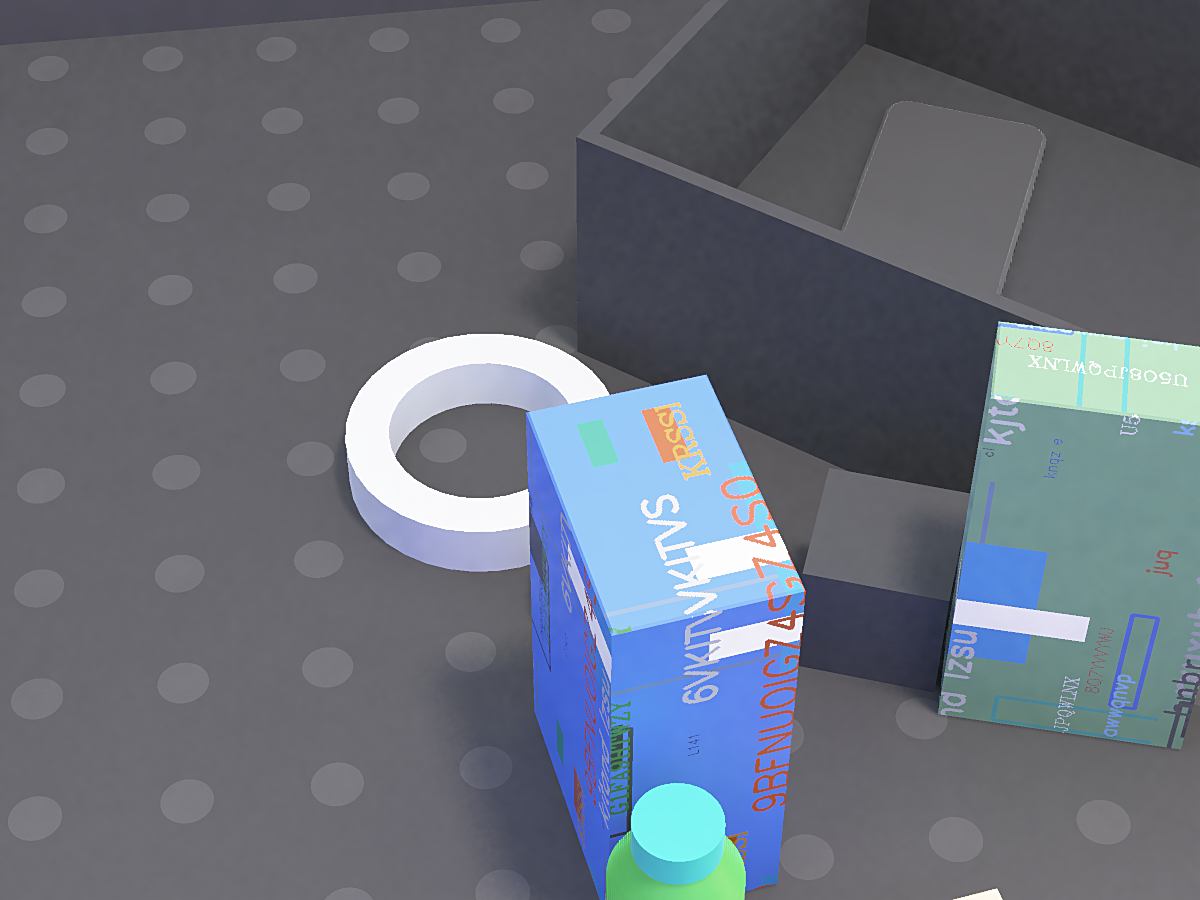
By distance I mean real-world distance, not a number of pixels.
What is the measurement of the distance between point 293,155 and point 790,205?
0.767ft

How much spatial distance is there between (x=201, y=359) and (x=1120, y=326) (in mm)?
399

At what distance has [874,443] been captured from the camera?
3.310 feet

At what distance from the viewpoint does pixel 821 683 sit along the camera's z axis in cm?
95.3

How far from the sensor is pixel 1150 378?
82.3 cm

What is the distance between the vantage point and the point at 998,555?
872mm

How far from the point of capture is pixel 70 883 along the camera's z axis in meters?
0.891

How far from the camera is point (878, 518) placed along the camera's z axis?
93.8 centimetres

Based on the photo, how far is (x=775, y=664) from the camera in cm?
79.5

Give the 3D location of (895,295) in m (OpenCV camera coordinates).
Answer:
(0.113, -0.059, 0.948)

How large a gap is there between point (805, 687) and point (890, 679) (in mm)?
33

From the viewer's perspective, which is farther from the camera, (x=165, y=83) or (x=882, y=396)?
(x=165, y=83)

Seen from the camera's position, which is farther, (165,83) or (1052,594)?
(165,83)

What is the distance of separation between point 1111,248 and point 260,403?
0.385m

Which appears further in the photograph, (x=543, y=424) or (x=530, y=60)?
(x=530, y=60)

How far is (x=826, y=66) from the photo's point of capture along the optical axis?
1185 millimetres

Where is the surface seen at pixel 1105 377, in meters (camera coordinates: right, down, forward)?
(0.167, -0.024, 0.823)
